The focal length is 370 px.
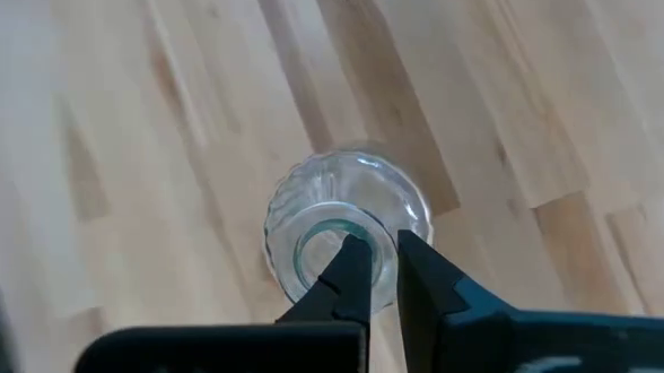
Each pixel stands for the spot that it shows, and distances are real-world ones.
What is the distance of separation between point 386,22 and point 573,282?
0.23 metres

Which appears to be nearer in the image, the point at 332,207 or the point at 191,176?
the point at 332,207

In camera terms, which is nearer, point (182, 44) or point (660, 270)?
point (660, 270)

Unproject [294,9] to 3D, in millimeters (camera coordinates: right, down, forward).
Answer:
(-30, -141, 292)

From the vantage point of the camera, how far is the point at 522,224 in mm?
257

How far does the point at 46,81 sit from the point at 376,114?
0.29 m

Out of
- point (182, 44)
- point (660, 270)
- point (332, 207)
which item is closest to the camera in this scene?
point (332, 207)

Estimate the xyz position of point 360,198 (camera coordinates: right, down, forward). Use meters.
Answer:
(0.009, 0.004, 0.111)

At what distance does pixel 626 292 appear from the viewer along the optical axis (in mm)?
243

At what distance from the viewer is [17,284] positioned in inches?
13.07

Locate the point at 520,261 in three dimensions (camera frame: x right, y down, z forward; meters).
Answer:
(0.135, 0.054, 0.256)

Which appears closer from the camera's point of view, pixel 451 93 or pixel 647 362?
pixel 647 362

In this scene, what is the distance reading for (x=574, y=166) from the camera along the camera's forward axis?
0.824 ft

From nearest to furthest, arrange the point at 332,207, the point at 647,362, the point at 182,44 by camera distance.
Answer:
1. the point at 647,362
2. the point at 332,207
3. the point at 182,44

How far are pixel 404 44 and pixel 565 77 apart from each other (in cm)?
11.8

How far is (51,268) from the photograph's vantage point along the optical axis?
0.33 meters

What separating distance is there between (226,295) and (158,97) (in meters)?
0.17

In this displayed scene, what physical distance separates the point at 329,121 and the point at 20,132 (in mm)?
281

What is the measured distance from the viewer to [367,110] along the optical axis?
27.9 centimetres

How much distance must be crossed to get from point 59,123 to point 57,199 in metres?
0.07

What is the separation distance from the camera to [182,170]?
306mm

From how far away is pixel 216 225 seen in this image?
0.30 m

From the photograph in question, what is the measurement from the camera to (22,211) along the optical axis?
33.4 cm
